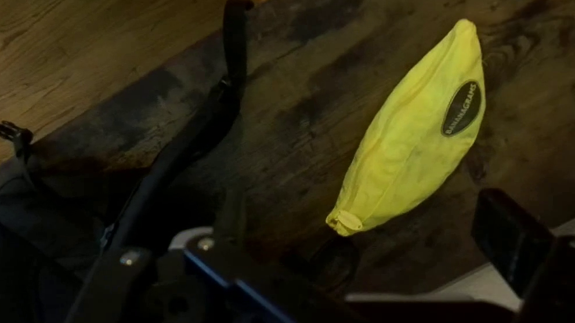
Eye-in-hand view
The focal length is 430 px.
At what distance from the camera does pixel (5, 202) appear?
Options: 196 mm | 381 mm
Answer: 381 mm
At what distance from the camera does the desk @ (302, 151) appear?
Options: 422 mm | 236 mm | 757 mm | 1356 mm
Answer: 422 mm
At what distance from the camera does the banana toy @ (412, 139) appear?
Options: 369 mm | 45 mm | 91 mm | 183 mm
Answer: 369 mm
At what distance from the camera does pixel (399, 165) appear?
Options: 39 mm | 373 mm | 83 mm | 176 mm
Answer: 373 mm
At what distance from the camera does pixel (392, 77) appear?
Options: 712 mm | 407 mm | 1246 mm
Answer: 407 mm
